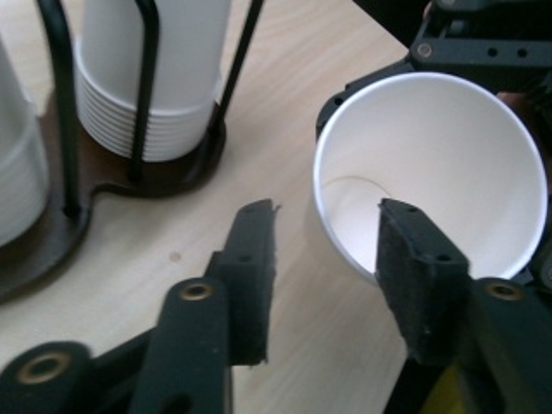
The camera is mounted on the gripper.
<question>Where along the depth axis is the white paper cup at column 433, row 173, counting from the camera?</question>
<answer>From the lens, the white paper cup at column 433, row 173 is about 15.4 cm away.</answer>
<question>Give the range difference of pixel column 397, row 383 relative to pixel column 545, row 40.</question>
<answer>Measured from the camera, pixel column 397, row 383 sits behind pixel column 545, row 40 by 9.3 cm.</answer>
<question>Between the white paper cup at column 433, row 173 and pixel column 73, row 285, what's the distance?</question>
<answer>Going straight from the white paper cup at column 433, row 173 to pixel column 73, row 285 covers 17.8 cm.</answer>
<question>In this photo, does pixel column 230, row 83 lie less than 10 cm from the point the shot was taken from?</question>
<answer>no</answer>
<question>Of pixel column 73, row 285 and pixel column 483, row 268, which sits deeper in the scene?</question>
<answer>Of pixel column 73, row 285 and pixel column 483, row 268, the one farther from the camera is pixel column 73, row 285.</answer>
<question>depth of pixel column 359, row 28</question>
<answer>Pixel column 359, row 28 sits 42.9 cm from the camera.</answer>
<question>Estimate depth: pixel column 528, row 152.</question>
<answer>The camera depth at pixel column 528, row 152 is 12.1 cm.</answer>
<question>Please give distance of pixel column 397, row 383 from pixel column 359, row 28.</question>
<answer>The distance of pixel column 397, row 383 from pixel column 359, row 28 is about 37.6 cm.</answer>
